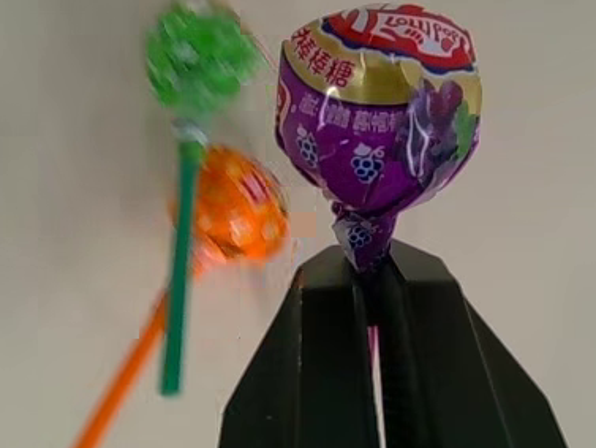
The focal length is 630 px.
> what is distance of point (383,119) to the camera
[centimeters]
about 7.5 centimetres
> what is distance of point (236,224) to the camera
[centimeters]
about 14.4 centimetres
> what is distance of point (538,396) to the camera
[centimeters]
about 6.8 centimetres
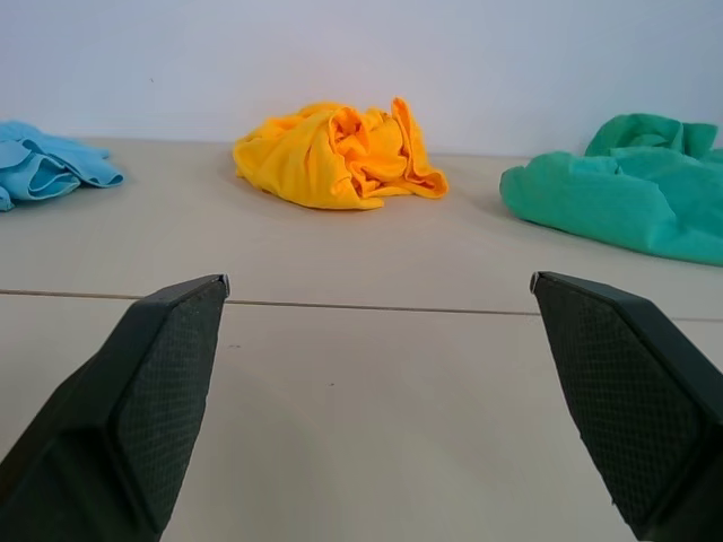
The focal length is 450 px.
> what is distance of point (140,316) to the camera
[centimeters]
about 7.1 centimetres
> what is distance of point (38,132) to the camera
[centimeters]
about 40.6 centimetres
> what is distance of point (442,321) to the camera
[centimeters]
about 25.2 centimetres
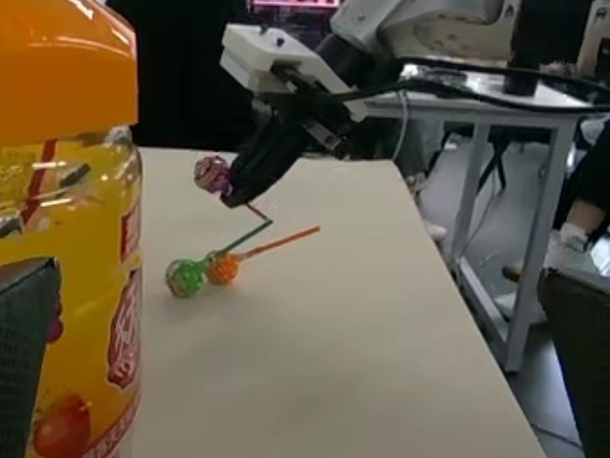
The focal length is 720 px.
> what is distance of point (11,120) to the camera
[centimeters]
about 14.1 centimetres
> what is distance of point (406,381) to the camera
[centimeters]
about 41.6 centimetres
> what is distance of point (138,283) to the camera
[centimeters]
about 20.1 centimetres
